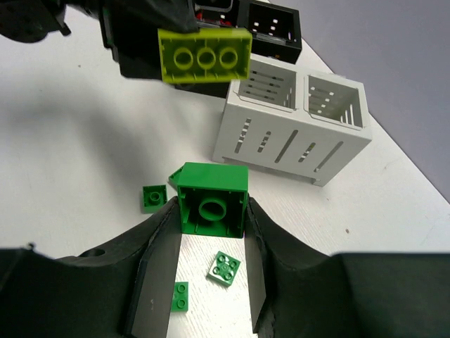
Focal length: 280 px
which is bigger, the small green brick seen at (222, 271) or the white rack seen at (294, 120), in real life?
white rack
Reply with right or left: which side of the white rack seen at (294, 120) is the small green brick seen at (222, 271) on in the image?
left
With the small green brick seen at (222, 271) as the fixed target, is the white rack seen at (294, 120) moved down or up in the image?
down
